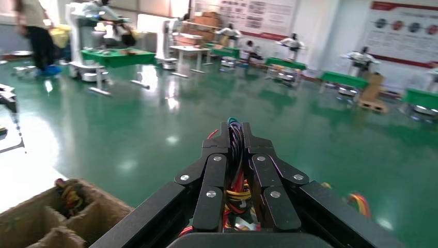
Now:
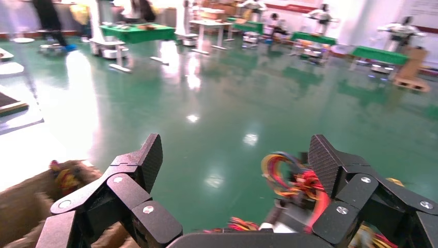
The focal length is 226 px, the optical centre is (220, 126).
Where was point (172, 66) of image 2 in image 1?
[152, 89]
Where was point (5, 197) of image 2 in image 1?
[18, 211]
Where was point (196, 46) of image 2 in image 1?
[175, 70]
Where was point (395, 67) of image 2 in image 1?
[358, 90]
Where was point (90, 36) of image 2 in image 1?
[69, 59]
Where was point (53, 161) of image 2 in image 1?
[59, 180]
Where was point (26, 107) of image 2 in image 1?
[5, 131]
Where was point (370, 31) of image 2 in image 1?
[335, 58]
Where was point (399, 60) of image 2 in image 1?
[361, 84]
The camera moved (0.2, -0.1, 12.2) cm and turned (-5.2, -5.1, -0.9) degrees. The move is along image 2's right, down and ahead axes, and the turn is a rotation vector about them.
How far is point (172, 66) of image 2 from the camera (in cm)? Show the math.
Same point in image 1: (152, 89)
Lens distortion: small
With the camera's turn undone = (152, 89) rotated by (5.2, 5.1, 0.9) degrees = (173, 68)
Shift in y = 68 - 66 = 2 px, too small to triangulate
Depth by eye ~ 417.6 cm
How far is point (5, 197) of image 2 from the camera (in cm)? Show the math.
Same point in image 1: (18, 211)
Lens distortion: small
With the camera's turn undone = (18, 211) rotated by (5.2, 5.1, 0.9) degrees = (55, 181)
Shift in x = 55 - 5 = 50 px
Pixels from centre = 55 - 220 = -165 px
Depth = (focal length * move right - pixels from centre * move ahead) / shift = (226 * 0.2 - (-165) * 12.2) / 50 = (45.2 - (-2013)) / 50 = 2058.2 / 50 = 41.2 cm
